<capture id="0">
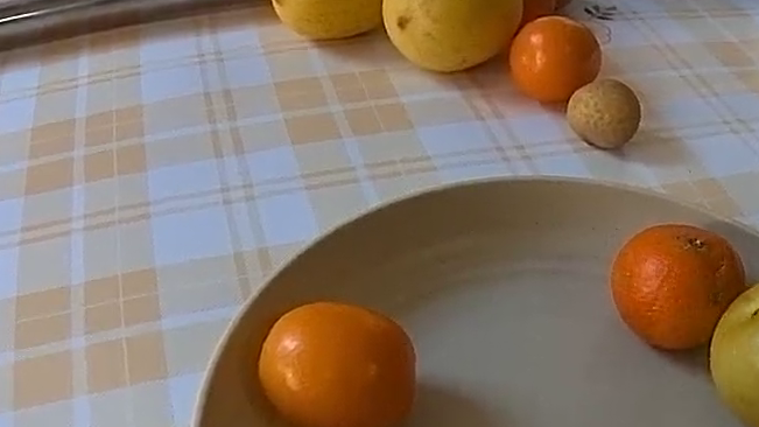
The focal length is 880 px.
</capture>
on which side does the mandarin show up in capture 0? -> Right.
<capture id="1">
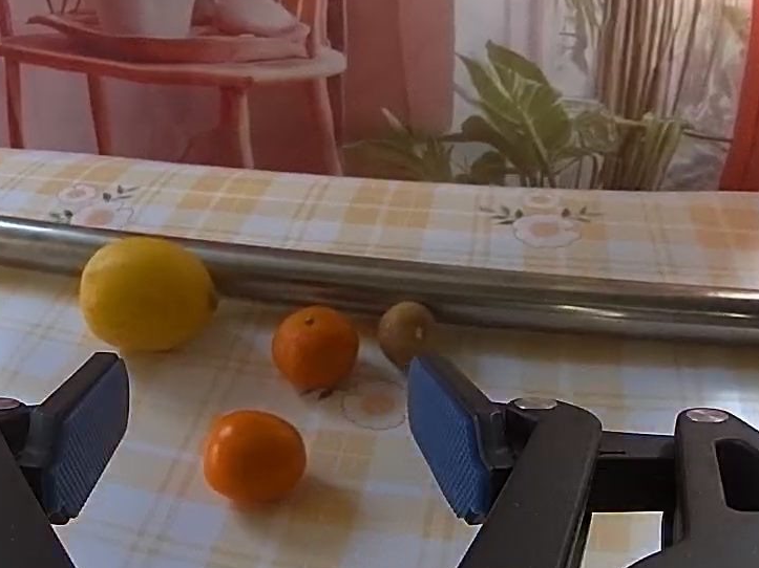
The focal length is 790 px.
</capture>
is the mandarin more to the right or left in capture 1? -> Left.
